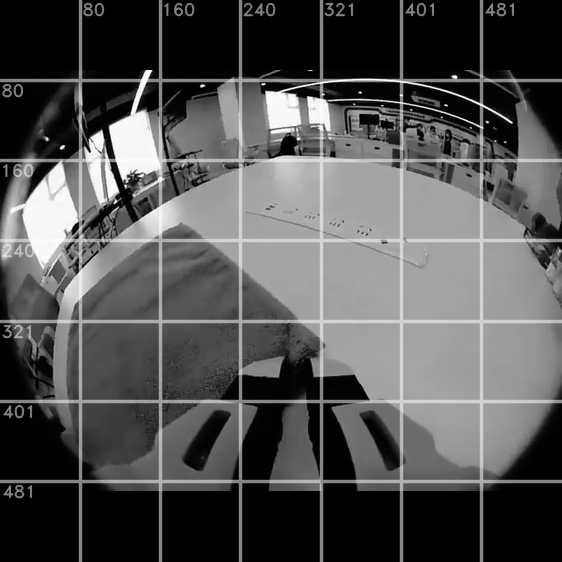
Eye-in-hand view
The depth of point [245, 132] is 316 centimeters.
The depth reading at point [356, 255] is 20 centimeters.
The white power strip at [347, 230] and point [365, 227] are 3 centimeters apart.
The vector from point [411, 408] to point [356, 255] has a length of 16 centimeters.
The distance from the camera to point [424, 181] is 43 centimeters.
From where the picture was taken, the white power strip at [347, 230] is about 24 centimeters away.
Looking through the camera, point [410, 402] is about 9 centimeters away.
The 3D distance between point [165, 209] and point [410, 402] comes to 67 centimeters.
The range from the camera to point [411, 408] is 8 centimeters.
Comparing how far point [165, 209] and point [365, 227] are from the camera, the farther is point [165, 209].
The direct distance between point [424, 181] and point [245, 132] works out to 421 centimeters.
